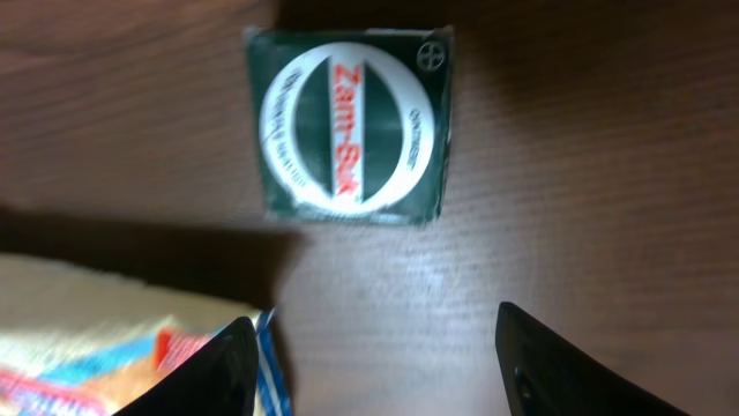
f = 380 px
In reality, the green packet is 0.062 m wide.
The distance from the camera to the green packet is 0.113 m.
